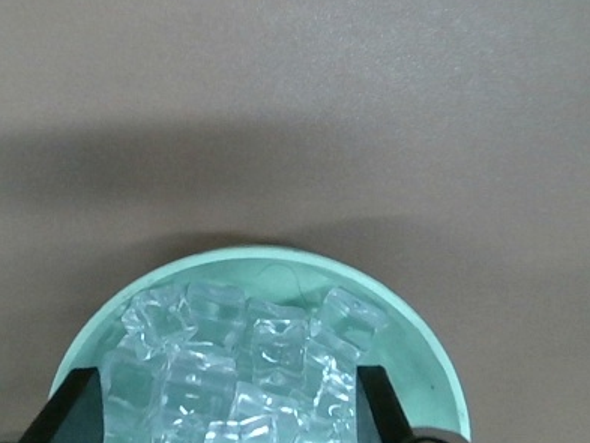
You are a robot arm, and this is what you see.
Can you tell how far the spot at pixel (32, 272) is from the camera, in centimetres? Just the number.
22.8
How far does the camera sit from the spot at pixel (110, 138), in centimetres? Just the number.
21.9
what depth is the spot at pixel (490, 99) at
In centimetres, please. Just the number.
22.4
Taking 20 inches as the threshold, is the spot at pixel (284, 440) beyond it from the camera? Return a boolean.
false
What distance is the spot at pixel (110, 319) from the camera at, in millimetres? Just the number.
187
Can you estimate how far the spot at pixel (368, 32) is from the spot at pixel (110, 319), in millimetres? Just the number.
138
